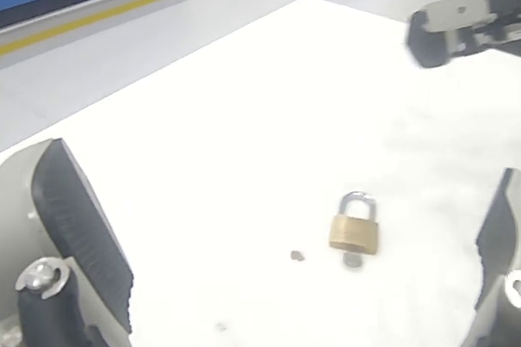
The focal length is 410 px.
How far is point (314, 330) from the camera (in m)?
0.321
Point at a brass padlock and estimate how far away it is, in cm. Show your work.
Pixel: (349, 232)
Endpoints: (333, 218), (377, 224)
Apparent span = √((377 - 333)² + (224 - 218)²) = 44 px
True span ≈ 4.3 cm
Distance = focal length · true span / apparent span = 410 · 4.3 / 44 = 40.1 cm
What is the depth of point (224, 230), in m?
0.390
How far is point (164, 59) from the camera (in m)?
1.914
